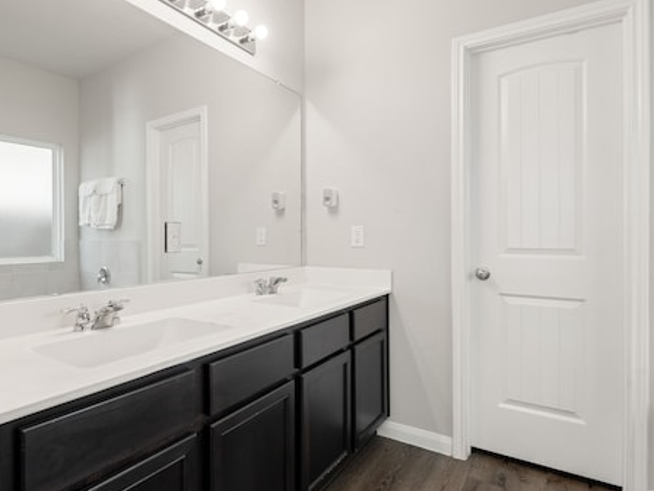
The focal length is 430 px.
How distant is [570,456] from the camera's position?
2092mm

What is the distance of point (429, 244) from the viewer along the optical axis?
2278mm

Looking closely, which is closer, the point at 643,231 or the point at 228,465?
the point at 228,465

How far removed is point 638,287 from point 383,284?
1054 mm

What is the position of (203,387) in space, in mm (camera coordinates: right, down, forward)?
(-337, 385, 1143)

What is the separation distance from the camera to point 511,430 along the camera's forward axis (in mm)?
2208

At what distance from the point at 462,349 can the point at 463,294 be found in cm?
27

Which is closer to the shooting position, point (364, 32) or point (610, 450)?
point (610, 450)

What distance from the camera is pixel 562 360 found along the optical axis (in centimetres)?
211

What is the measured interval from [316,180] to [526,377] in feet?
4.84

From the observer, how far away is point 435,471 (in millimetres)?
2098

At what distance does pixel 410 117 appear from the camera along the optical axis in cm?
231

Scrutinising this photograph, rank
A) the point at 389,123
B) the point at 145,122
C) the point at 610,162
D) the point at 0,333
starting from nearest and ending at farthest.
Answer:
the point at 0,333, the point at 145,122, the point at 610,162, the point at 389,123

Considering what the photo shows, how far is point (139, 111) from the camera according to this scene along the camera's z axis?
1.60 m

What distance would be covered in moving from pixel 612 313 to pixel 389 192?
1.11 metres

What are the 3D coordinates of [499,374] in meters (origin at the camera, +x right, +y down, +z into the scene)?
(0.83, 0.63, 2.23)

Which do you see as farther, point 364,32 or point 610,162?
point 364,32

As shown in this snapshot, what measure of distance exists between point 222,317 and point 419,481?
1.19 metres

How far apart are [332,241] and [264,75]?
3.25ft

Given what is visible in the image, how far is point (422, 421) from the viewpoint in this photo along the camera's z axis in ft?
7.63

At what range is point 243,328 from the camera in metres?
1.36

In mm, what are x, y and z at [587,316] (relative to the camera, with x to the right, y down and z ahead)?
(1121, 308, 2052)

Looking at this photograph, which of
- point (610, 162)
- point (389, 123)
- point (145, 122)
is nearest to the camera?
point (145, 122)
